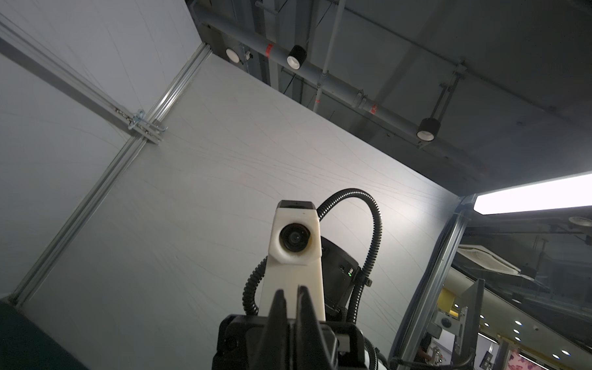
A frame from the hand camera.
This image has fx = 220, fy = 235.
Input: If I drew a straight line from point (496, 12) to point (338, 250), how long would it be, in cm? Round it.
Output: 264
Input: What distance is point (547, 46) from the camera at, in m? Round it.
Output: 1.86
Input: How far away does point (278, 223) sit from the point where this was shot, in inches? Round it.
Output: 6
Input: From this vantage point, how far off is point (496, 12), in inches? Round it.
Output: 72
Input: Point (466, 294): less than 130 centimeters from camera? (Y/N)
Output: Y
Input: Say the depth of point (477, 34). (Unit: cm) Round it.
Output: 202
